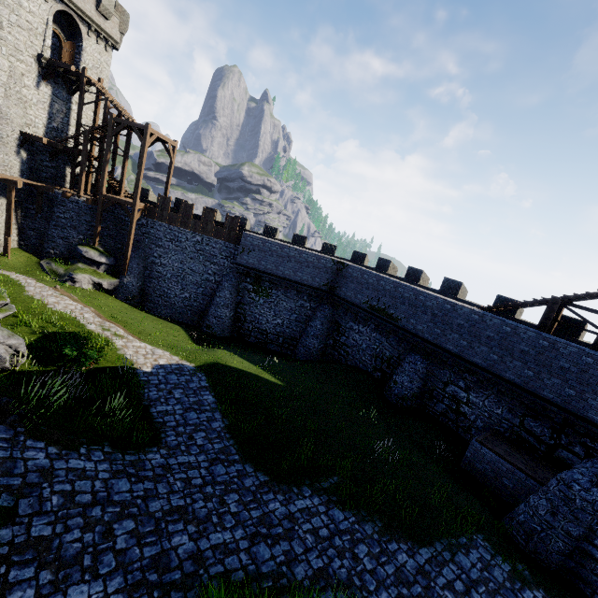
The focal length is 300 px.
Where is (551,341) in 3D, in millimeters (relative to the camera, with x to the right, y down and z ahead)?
(11088, 1865, 13117)

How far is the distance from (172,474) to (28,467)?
3.37m

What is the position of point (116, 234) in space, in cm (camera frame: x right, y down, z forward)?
(-1562, -547, 2556)

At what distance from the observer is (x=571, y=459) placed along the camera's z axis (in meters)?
12.7

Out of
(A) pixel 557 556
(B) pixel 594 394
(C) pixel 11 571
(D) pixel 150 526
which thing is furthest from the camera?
(B) pixel 594 394

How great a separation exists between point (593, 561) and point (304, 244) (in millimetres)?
24186

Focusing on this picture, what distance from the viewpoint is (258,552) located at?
24.2ft

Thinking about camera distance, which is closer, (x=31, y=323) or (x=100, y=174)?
(x=31, y=323)

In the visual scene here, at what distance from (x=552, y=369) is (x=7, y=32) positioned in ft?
128

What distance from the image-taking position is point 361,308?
21.4 meters

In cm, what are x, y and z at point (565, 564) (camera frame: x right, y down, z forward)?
(857, 854, 960)

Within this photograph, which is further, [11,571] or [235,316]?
[235,316]

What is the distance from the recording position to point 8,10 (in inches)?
811

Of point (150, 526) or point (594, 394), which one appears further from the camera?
point (594, 394)

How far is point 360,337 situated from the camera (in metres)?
21.8

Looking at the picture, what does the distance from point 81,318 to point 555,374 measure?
23.4 metres

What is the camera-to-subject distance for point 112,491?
7379mm

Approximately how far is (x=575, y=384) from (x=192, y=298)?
2505 centimetres

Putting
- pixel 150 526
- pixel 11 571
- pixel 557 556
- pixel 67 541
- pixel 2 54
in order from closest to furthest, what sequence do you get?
1. pixel 11 571
2. pixel 67 541
3. pixel 150 526
4. pixel 557 556
5. pixel 2 54

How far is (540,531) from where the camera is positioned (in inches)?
393

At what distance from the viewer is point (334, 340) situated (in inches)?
933

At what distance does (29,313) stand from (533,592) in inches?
893

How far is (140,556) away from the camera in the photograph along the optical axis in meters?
6.42
